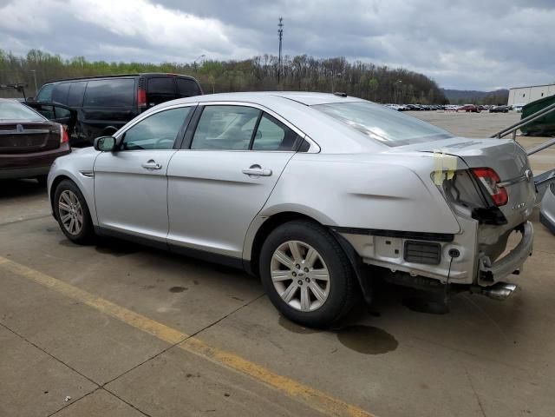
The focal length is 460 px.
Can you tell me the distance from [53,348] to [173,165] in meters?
1.63

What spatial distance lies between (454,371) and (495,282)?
581 mm

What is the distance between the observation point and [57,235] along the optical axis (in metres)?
5.52

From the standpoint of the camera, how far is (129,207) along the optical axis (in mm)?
4289

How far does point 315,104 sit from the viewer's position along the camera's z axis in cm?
353

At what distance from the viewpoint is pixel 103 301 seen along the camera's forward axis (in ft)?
12.1

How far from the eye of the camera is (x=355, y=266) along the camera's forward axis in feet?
9.46

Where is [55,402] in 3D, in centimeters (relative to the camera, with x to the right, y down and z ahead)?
(-119, 103, 246)

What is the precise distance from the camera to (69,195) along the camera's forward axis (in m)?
4.99

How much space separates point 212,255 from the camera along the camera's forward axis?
3717 millimetres

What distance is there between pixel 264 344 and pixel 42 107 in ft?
32.4

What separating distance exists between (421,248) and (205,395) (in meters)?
1.48

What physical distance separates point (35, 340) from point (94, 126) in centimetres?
787

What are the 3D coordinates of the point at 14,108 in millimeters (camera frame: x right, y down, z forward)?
(-4548, -1731, 7980)

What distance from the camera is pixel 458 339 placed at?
3.12 meters

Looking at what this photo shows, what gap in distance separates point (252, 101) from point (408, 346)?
2.11 m

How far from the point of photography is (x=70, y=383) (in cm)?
262

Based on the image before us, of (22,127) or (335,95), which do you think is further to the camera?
(22,127)

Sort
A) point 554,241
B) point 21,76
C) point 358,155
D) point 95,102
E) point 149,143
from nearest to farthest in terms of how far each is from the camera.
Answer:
point 358,155 → point 149,143 → point 554,241 → point 95,102 → point 21,76

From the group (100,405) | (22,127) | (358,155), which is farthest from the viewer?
(22,127)

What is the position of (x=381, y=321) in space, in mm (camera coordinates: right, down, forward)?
(757, 821, 3375)

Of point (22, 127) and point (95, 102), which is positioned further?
point (95, 102)
